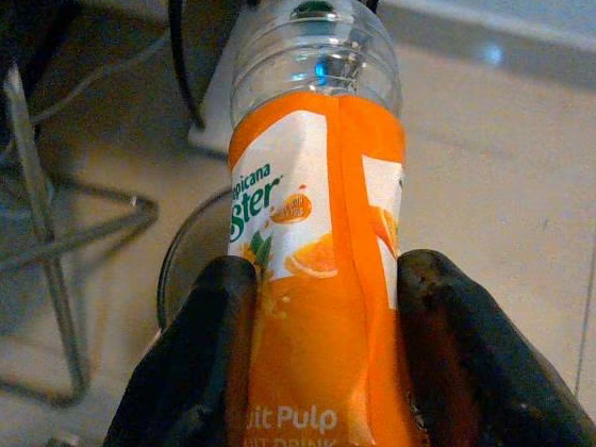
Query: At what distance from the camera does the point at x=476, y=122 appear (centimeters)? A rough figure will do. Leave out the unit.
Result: 77
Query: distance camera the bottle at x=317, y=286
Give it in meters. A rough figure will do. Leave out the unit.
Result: 0.08
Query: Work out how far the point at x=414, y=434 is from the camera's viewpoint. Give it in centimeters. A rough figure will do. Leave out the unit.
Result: 8
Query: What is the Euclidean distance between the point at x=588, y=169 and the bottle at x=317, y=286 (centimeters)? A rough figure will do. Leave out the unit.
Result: 83
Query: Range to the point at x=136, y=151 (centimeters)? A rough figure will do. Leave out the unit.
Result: 80
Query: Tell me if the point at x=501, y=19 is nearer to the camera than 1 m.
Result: yes
